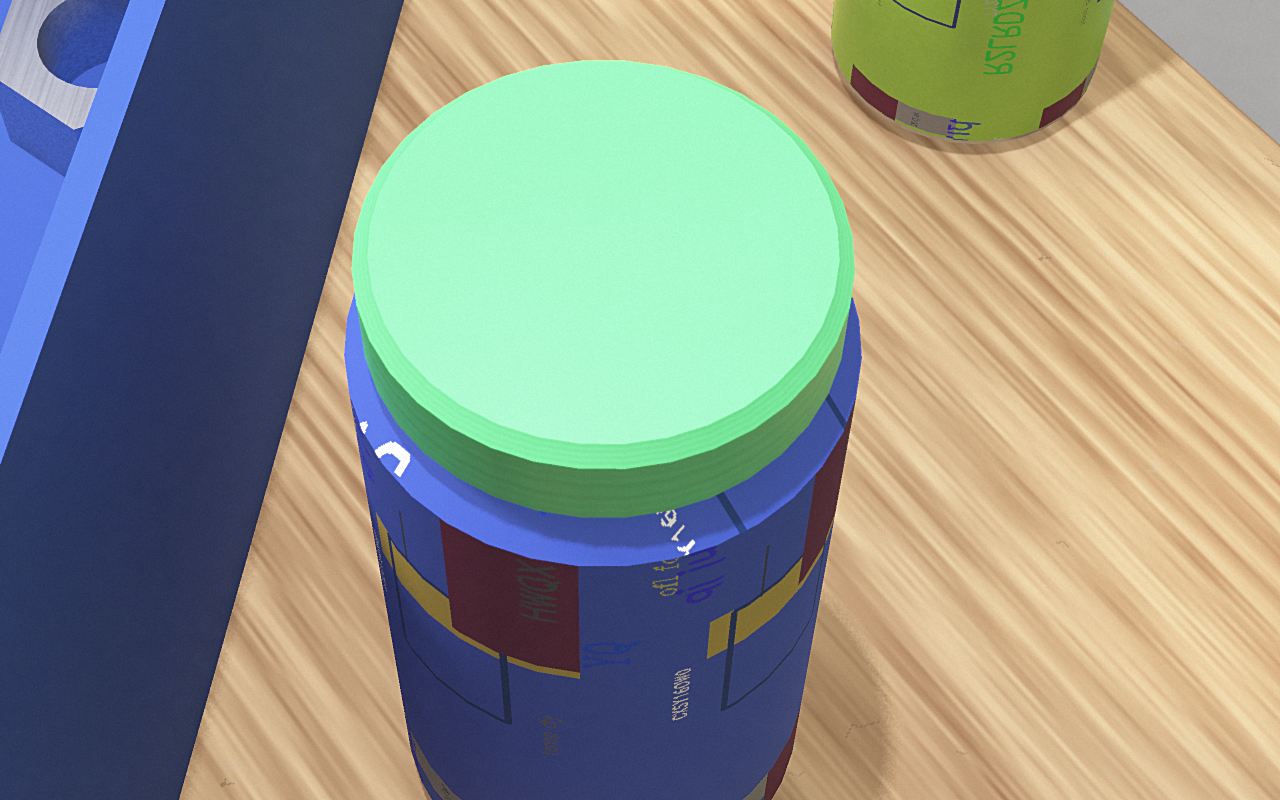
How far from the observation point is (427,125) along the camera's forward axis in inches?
10.78

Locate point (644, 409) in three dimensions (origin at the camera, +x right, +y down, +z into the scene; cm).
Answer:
(0.1, 0.1, 25.3)

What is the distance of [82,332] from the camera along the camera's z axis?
287 mm

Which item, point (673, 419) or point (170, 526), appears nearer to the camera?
point (673, 419)

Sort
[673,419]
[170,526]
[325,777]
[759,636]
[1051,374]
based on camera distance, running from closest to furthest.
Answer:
[673,419] → [759,636] → [170,526] → [325,777] → [1051,374]

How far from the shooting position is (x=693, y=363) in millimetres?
256

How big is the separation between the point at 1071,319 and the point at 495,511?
7.36 inches

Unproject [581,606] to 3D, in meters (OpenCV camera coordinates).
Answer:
(-0.007, 0.025, 0.273)

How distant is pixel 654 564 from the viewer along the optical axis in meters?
0.266

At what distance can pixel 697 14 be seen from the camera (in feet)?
1.513

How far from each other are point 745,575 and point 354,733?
0.120 m

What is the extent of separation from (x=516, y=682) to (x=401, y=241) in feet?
0.212

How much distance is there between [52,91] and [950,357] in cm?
17.2

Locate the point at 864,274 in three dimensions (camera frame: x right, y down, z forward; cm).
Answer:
(4.2, -2.4, 42.7)

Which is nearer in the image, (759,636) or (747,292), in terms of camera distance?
(747,292)

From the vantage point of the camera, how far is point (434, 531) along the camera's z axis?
272 mm

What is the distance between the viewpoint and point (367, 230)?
26.5 centimetres

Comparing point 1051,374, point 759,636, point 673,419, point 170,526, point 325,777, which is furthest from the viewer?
point 1051,374

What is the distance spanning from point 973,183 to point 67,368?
21.0 centimetres

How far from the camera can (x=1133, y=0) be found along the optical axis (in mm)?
1634

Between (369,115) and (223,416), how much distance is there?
0.100 metres

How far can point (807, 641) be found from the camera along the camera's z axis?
12.80 inches
